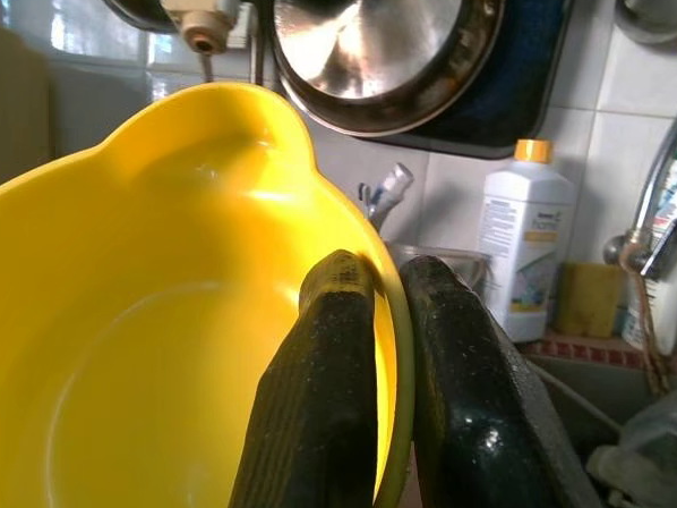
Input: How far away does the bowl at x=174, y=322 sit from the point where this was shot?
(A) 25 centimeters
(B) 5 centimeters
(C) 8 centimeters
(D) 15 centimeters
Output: (D)
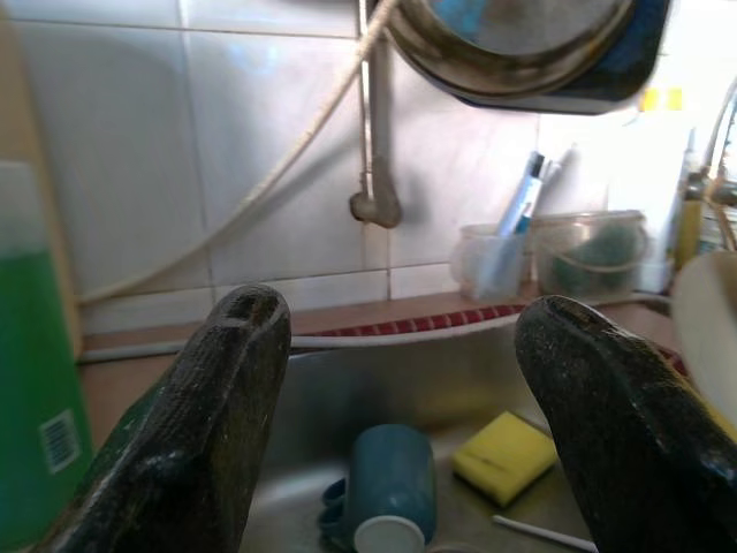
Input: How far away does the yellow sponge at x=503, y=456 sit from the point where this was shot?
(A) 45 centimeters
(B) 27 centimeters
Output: (A)
